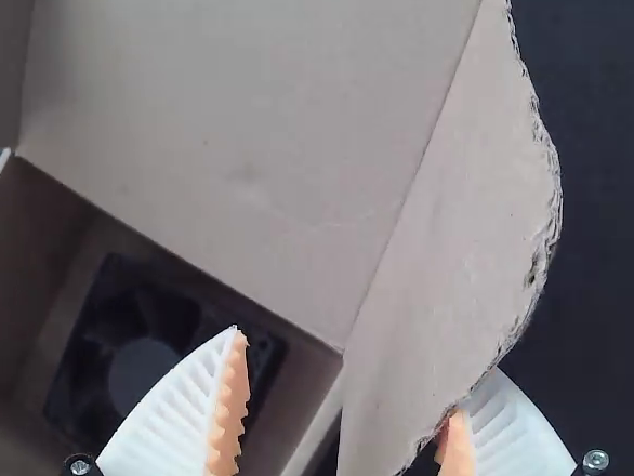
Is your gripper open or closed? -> Open, with fingers apart
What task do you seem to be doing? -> I seem to be opening or closing a cardboard box by moving its flap.
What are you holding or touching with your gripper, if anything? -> My gripper seems to have a torn-edged cardboard flap between its fingers.
From this vantage point, how far off is the fan at column 140, row 367? Report lengths in cm. -> 25.5
